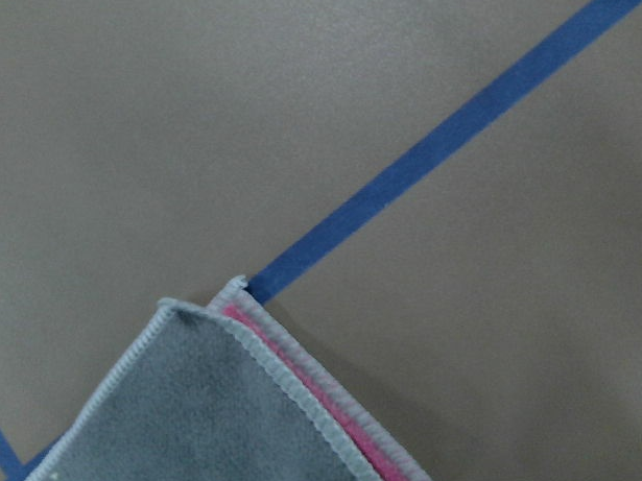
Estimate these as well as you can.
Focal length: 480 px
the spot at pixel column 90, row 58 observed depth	7 inches.
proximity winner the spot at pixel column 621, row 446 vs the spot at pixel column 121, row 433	The spot at pixel column 621, row 446.
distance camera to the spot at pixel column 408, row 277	6 inches.
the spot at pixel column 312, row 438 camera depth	6 inches.
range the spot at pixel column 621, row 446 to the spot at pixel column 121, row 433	7 inches.
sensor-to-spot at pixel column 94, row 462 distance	7 inches.
